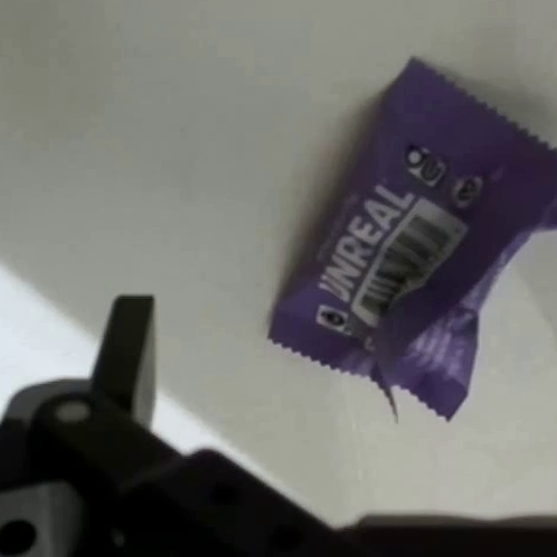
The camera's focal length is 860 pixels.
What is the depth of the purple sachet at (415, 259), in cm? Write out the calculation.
Real size ≈ 6.8 cm
Endpoints: (343, 370), (507, 119)
Apparent size = √((507 - 343)² + (370 - 119)²) = 300 px
Depth = focal length · real size / apparent size = 860 · 6.8 / 300 = 19.5 cm
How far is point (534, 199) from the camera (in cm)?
17.7
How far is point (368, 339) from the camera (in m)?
0.20
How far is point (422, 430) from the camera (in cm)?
22.1
